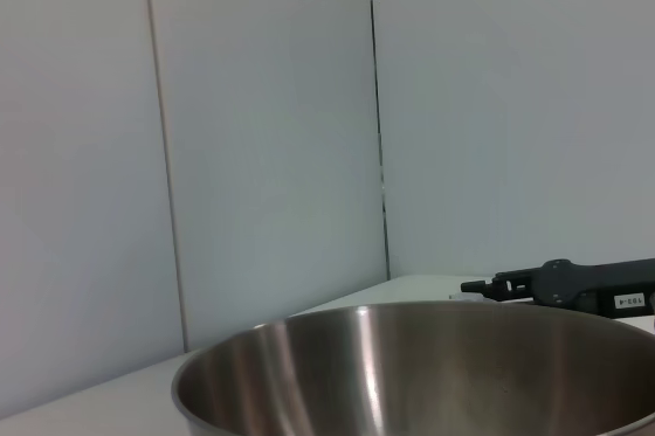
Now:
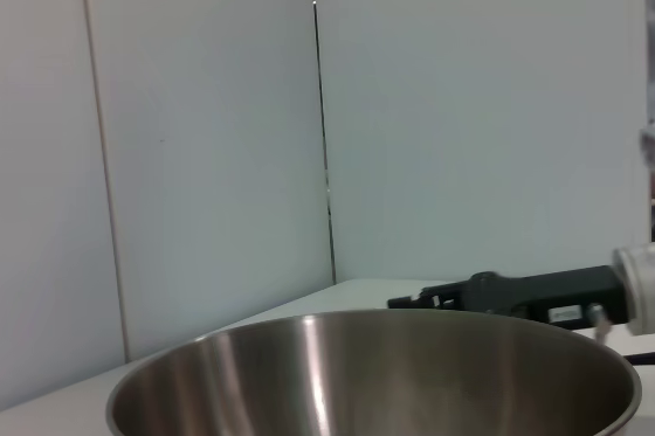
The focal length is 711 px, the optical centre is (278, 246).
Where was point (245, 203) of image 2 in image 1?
[300, 199]
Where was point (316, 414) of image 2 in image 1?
[369, 401]
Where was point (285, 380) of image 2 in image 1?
[339, 367]
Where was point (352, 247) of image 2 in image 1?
[407, 243]
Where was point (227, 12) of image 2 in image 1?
[285, 11]
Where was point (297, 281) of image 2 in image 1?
[351, 276]
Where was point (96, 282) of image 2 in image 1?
[157, 273]
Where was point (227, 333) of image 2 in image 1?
[284, 322]
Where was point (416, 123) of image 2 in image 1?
[474, 118]
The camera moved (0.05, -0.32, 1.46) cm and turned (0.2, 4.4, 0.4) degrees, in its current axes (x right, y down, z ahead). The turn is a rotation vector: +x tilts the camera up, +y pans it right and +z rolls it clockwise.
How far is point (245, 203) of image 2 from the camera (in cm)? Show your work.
Same point in image 1: (300, 199)
Lens distortion: small
Corrected for the turn = (300, 199) rotated by (-0.2, -4.4, -0.4) degrees = (245, 202)
Parallax in y = 202 - 203 = -1 px, too small to triangulate
Depth by eye ≈ 82.7 cm
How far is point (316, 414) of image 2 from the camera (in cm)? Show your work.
Same point in image 1: (369, 401)
Lens distortion: small
Corrected for the turn = (369, 401) rotated by (-0.2, -4.4, -0.4) degrees = (315, 402)
Parallax in y = 402 - 414 = -12 px
Pixels from centre = 402 - 246 = 156 px
Depth = (focal length × move down - pixels from centre × move ahead) / parallax = (711 × (-0.32) - 156 × 1.46) / (-12) = (-227.52 - 227.76) / (-12) = -455.28 / (-12) = 37.9 cm
